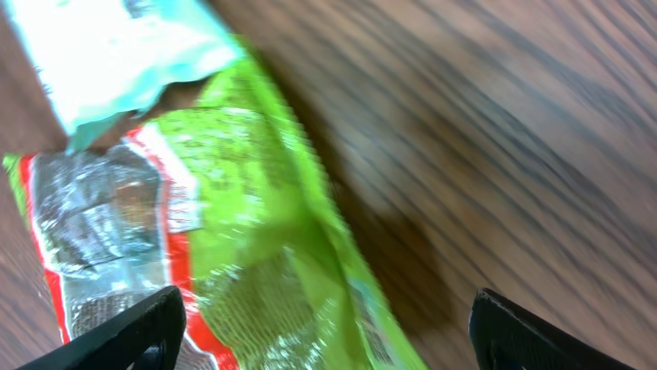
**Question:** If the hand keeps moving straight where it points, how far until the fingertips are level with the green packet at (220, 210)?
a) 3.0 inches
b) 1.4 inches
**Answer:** b)

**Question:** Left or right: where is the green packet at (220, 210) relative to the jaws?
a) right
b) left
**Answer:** b)

